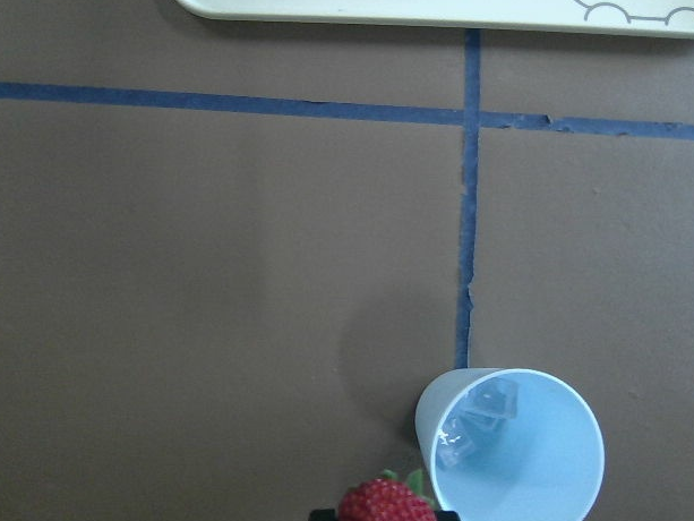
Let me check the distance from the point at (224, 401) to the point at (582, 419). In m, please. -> About 0.189 metres.
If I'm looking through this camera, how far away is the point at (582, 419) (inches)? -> About 9.6 inches.
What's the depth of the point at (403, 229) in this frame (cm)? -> About 31.6 centimetres.
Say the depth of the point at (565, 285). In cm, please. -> About 32.1 centimetres.
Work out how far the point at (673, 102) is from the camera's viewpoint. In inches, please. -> About 13.1 inches.
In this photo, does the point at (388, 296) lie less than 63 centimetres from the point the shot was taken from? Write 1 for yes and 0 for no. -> 1
